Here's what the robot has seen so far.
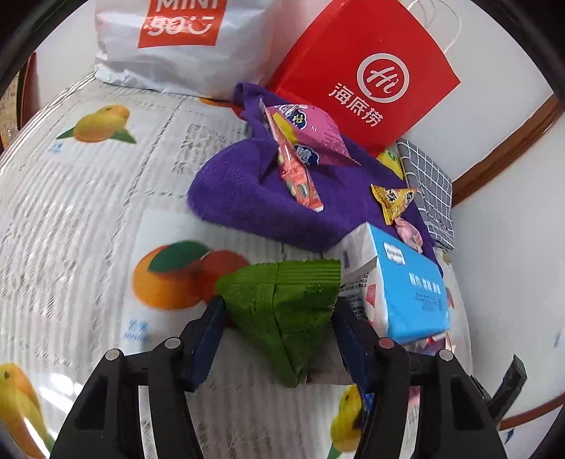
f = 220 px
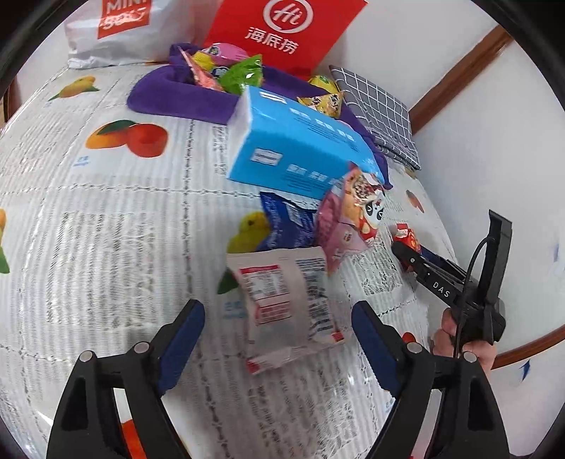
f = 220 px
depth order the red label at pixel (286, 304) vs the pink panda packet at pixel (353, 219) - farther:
The pink panda packet
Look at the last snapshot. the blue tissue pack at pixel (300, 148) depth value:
16 cm
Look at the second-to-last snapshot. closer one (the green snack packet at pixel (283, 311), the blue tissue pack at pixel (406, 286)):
The green snack packet
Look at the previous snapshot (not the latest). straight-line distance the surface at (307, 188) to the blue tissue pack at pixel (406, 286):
12 cm
